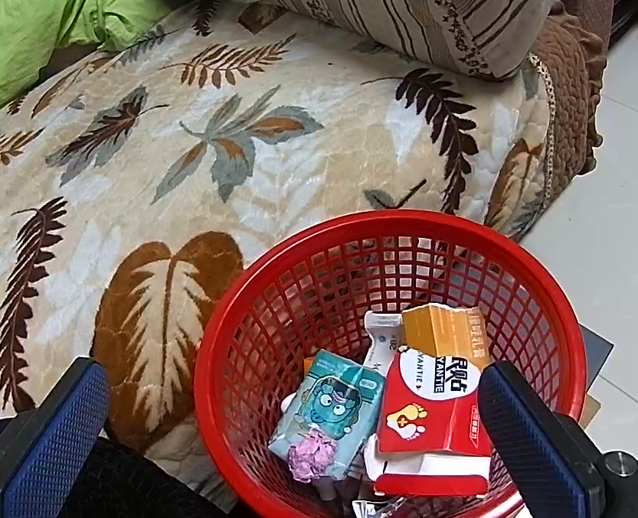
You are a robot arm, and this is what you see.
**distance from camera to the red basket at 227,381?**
About 26.0cm from the camera.

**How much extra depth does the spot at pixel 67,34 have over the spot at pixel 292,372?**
The spot at pixel 67,34 is farther by 37.5cm.

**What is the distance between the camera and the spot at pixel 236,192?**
35.9cm, roughly.

